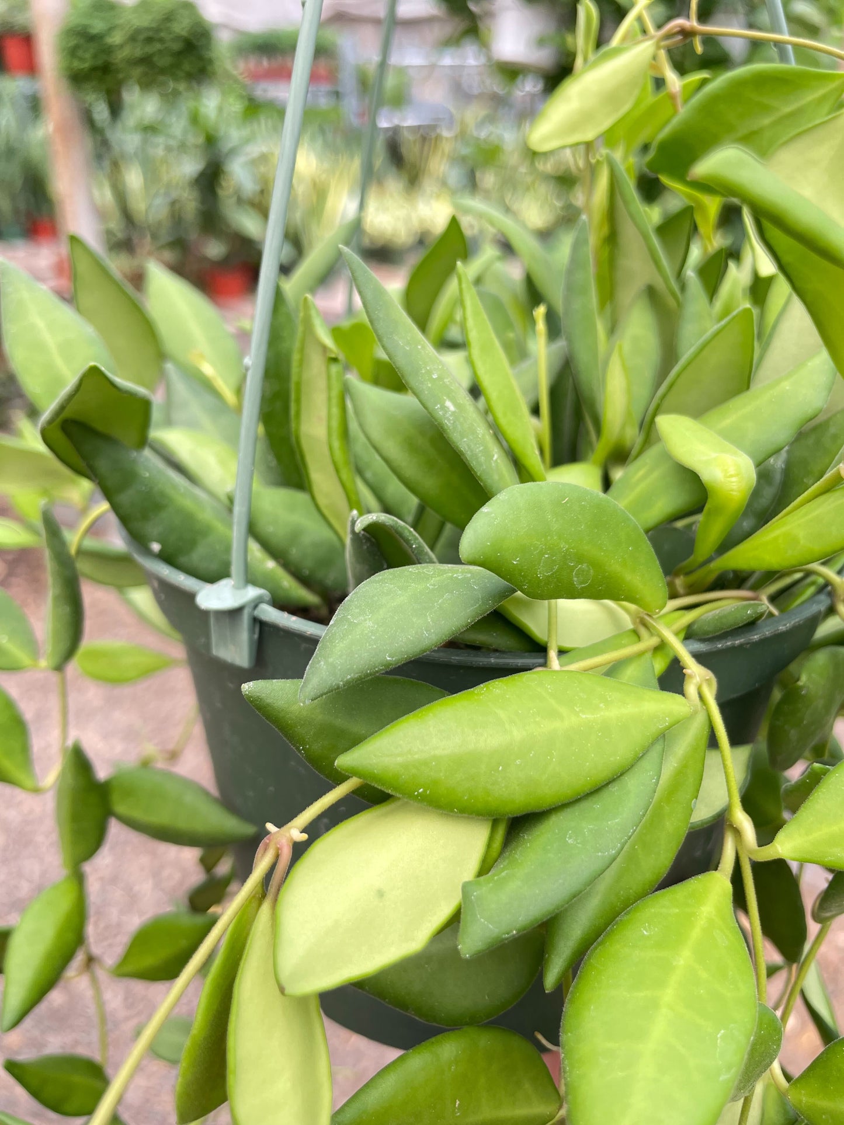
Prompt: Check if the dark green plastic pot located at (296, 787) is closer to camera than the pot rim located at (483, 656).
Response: No

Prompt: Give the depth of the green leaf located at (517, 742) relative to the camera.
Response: About 31 cm

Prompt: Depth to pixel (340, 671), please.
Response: About 30 cm

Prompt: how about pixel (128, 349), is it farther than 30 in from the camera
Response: No

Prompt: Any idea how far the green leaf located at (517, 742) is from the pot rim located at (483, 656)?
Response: About 6 cm

